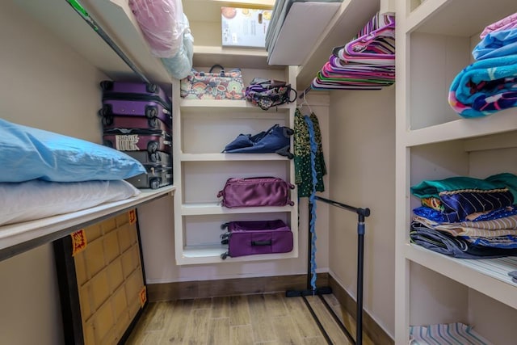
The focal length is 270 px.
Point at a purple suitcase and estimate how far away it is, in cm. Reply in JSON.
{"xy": [135, 100], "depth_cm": 175.8}
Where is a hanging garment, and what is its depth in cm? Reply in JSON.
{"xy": [305, 155], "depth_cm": 207.8}
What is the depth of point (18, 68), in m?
1.230
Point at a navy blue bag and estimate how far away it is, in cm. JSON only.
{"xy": [263, 142], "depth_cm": 201.8}
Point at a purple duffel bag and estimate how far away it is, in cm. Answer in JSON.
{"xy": [256, 192], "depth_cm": 200.7}
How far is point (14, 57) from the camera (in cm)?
121.3
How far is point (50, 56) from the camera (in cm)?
138.9
